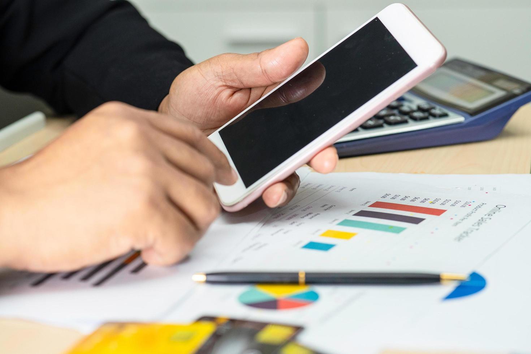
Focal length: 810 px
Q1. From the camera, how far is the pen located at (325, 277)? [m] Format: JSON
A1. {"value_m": 0.395}

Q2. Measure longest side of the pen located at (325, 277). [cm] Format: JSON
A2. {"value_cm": 13.3}

